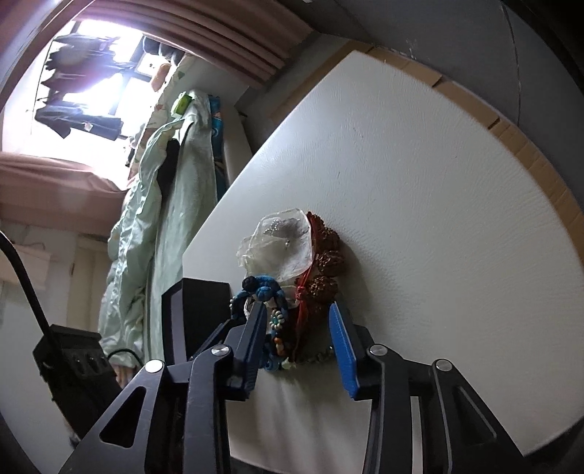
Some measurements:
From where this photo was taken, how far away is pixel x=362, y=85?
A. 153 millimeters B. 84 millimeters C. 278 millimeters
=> A
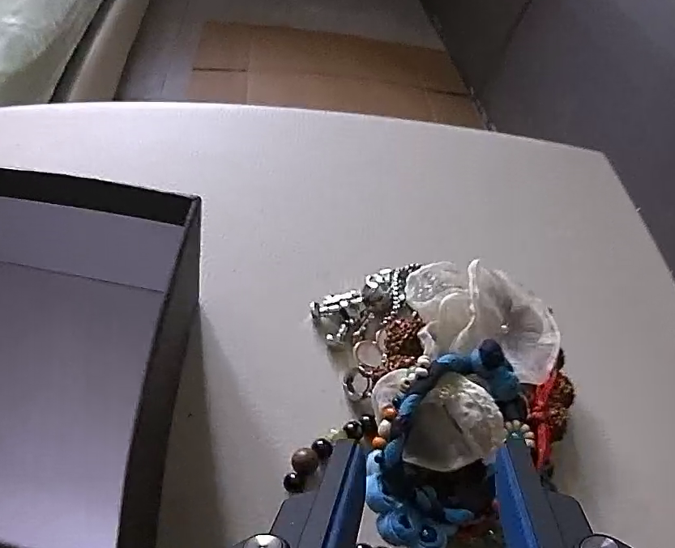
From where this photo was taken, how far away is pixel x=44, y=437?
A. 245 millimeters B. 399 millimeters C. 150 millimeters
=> C
